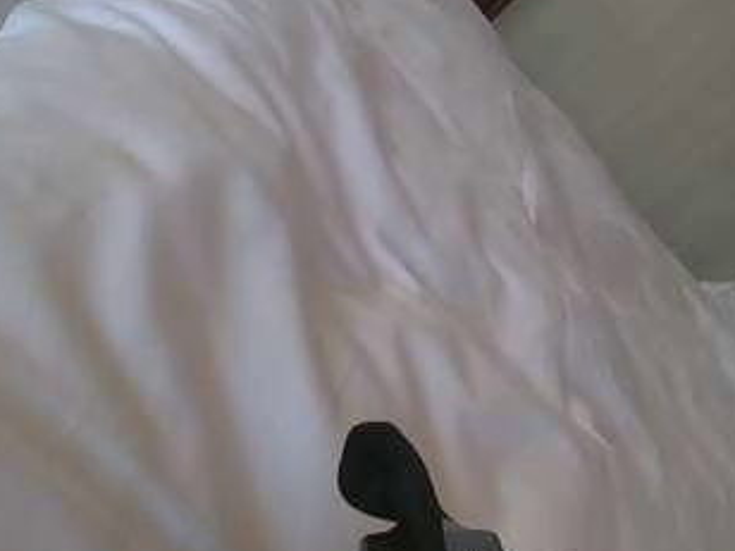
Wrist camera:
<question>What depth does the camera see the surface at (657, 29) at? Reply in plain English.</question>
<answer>About 350 cm.</answer>
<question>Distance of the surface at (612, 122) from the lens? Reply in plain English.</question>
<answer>Close to 365 cm.</answer>
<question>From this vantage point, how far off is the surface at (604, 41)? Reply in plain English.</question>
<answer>Roughly 353 cm.</answer>
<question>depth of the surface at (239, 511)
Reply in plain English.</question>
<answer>Depth: 23 cm.</answer>
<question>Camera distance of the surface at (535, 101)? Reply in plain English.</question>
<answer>I'd estimate 135 cm.</answer>
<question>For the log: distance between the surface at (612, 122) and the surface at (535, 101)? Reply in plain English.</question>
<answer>Just about 243 cm.</answer>
